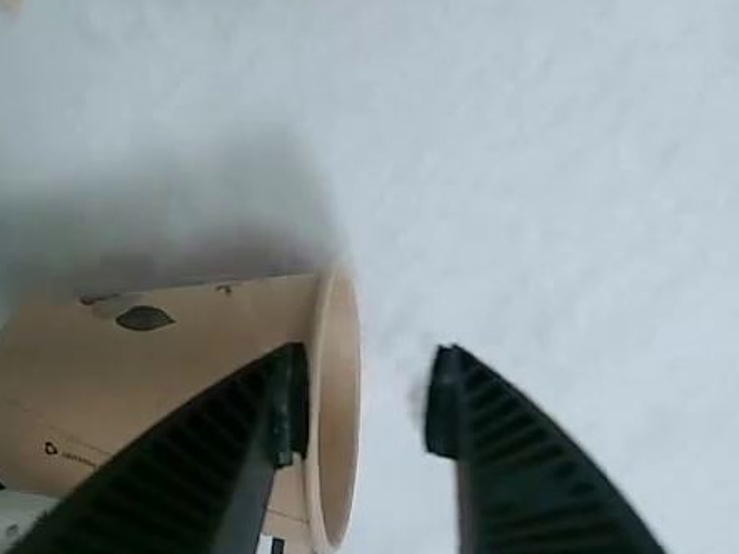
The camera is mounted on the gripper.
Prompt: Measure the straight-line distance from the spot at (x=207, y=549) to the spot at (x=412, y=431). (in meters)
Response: The direct distance between the spot at (x=207, y=549) and the spot at (x=412, y=431) works out to 0.16 meters.

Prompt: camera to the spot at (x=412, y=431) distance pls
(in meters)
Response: Along the camera's viewing axis, the spot at (x=412, y=431) is 0.24 meters out.

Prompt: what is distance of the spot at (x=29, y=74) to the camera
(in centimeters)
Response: The spot at (x=29, y=74) lies at roughly 19 centimeters from the camera.

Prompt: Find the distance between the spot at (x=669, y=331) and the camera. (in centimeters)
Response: The estimated depth of the spot at (x=669, y=331) from the camera is 23 centimeters.

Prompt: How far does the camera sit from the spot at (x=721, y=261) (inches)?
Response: The spot at (x=721, y=261) is at a depth of 9 inches.

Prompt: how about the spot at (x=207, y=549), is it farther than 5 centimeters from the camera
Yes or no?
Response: yes

